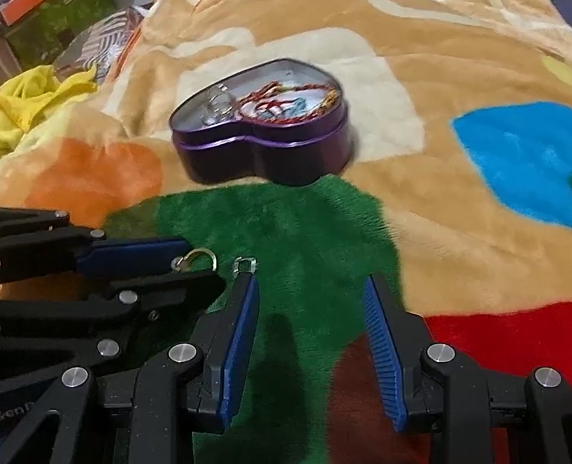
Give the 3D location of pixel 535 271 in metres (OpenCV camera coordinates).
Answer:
(0.097, 0.018, 0.118)

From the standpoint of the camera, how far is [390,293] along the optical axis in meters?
0.105

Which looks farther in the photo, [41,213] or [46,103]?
[46,103]

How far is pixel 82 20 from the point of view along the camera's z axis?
4.208ft

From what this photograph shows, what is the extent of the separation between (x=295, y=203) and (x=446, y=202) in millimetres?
71

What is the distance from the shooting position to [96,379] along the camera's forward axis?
0.245 feet

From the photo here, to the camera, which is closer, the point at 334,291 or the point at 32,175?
the point at 334,291

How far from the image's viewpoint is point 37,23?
1127 mm

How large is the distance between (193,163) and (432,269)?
132 millimetres

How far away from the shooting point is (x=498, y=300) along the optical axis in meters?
0.116

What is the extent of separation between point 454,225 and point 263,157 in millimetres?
96

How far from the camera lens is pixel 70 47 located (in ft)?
3.286

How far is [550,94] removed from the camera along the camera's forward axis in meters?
0.181

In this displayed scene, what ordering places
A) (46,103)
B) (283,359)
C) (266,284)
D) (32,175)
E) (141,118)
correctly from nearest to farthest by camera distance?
(283,359) → (266,284) → (32,175) → (141,118) → (46,103)

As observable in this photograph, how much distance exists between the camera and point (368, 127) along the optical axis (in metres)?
0.203

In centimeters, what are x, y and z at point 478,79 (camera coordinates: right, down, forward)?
(12.9, -10.1, 20.4)

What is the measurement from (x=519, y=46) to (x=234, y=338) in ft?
0.989

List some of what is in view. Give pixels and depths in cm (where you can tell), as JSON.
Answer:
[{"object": "silver ring", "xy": [245, 265]}, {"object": "tin", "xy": [271, 152], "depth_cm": 17.2}, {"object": "gold ring", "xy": [198, 260]}]
